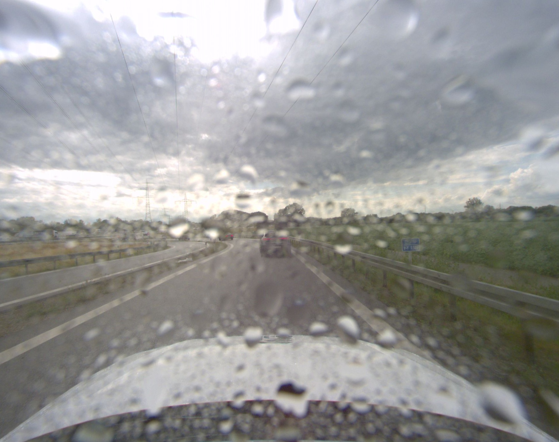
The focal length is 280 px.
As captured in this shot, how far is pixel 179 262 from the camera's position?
15.2 m

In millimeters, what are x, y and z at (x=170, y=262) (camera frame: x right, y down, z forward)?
(-5762, 2181, 14612)

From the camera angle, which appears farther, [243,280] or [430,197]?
[243,280]

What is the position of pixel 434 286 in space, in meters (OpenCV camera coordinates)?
(2.68, 1.12, 5.02)

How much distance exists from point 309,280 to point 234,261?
250 inches

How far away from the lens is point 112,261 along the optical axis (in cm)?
2006

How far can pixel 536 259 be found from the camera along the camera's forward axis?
64.8 ft

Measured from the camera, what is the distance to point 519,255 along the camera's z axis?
2367 centimetres

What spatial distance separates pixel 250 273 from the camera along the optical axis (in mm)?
9730

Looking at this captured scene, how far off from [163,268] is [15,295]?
5.41 m

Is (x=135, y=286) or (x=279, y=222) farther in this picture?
(x=279, y=222)

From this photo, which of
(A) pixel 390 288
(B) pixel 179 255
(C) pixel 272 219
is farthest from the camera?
(B) pixel 179 255

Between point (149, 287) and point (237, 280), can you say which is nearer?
point (149, 287)

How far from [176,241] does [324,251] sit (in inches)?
2410

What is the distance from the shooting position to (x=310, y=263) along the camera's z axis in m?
12.2

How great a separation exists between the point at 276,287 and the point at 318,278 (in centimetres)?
174

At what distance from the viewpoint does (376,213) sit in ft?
25.8

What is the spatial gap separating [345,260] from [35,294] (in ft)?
36.0

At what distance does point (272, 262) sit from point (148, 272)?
21.2 ft

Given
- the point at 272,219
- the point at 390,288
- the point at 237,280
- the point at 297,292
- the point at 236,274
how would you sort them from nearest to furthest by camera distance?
1. the point at 297,292
2. the point at 390,288
3. the point at 237,280
4. the point at 236,274
5. the point at 272,219

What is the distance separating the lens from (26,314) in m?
5.43

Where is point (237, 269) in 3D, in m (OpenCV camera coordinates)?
(-1.62, 1.86, 10.78)

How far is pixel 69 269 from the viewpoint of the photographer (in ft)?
51.0
